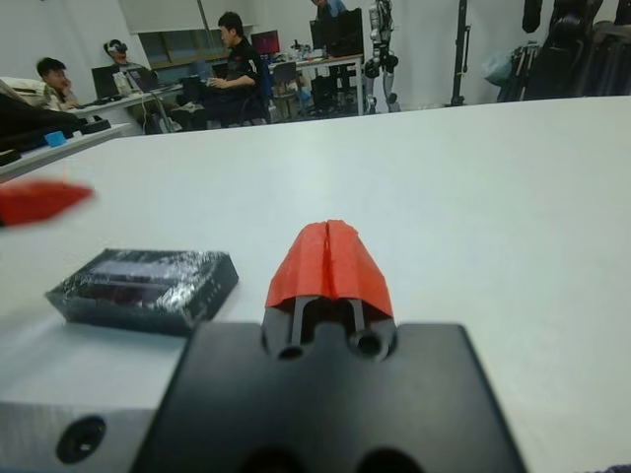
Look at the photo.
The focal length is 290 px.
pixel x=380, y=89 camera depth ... 2.2 m.
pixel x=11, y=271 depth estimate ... 0.3 m.
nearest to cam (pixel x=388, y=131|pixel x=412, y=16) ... Pixel x=388, y=131.
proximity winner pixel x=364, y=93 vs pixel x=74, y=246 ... Pixel x=74, y=246.
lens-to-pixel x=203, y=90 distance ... 2.1 m.
